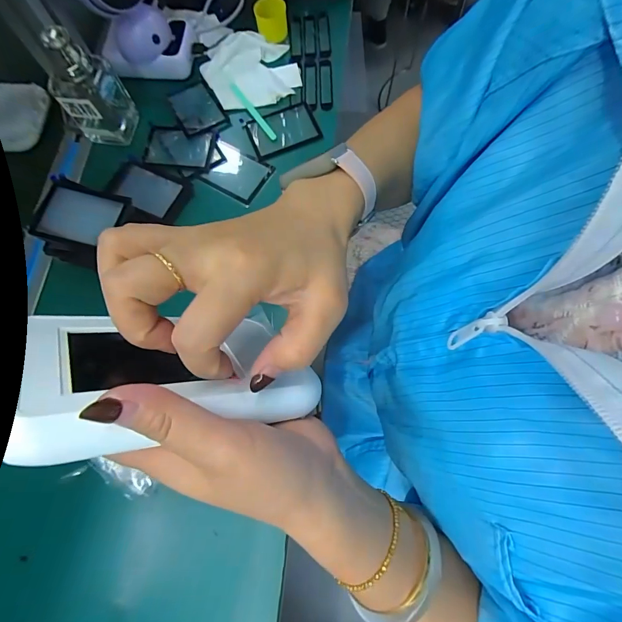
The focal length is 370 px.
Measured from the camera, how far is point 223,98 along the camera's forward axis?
1.519ft

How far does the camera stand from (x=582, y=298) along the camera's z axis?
15.2cm

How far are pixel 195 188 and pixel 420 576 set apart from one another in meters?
0.417

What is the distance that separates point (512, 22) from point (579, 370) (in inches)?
7.22

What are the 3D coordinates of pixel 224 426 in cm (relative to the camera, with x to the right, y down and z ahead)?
(-3.7, 4.9, 15.8)

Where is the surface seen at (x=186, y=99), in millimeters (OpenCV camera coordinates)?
(-158, -269, 473)

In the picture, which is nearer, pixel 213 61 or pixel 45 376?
pixel 45 376

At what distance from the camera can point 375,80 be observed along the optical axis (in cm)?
143.4

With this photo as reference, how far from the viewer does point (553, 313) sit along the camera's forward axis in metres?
0.165

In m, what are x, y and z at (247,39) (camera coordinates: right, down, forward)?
(-0.081, -0.348, 0.477)

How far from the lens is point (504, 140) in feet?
0.645

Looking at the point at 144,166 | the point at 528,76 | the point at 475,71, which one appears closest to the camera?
the point at 528,76

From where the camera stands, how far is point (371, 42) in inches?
57.02

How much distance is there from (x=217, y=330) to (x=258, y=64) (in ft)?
1.477

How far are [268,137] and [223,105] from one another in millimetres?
76

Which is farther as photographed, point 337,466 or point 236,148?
point 236,148

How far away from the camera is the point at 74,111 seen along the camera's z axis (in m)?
0.404

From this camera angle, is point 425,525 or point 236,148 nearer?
point 425,525

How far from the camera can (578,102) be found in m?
0.170

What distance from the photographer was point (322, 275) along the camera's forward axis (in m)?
0.180

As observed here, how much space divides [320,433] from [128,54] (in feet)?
1.645

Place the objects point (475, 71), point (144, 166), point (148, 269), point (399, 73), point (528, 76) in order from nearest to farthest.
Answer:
point (148, 269) → point (528, 76) → point (475, 71) → point (144, 166) → point (399, 73)

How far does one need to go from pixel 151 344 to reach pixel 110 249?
45 mm
